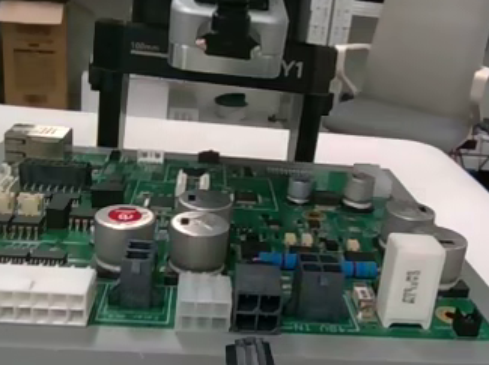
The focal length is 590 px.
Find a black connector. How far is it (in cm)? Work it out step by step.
Pixel: (256, 296)
Opposite edges: (255, 331), (259, 265)
Size in the image = √((259 − 255)² + (331 − 265)²) = 66 px
Real size ≈ 1.8 cm
Distance = focal length × real size ÷ size in the image = 590 × 1.8 ÷ 66 = 16.1 cm
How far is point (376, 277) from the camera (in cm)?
19.1
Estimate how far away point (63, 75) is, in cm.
237.2
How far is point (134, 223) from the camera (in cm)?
17.9
